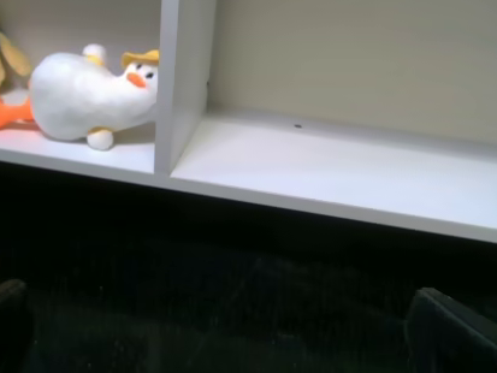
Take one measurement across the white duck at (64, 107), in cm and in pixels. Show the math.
Physical size ≈ 7.5 cm
Edge pixels: (61, 140), (69, 53)
Size in pixels = √((69 − 61)² + (140 − 53)²) = 87 px
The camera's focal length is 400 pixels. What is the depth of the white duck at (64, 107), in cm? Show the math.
Depth = focal length × physical size ÷ size in pixels = 400 × 7.5 ÷ 87 = 34.5 cm
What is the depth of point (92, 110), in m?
0.332
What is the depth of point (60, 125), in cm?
34.3
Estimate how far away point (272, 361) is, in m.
0.278
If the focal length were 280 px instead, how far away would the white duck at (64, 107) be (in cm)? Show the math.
Depth = focal length × physical size ÷ size in pixels = 280 × 7.5 ÷ 87 = 24.1 cm
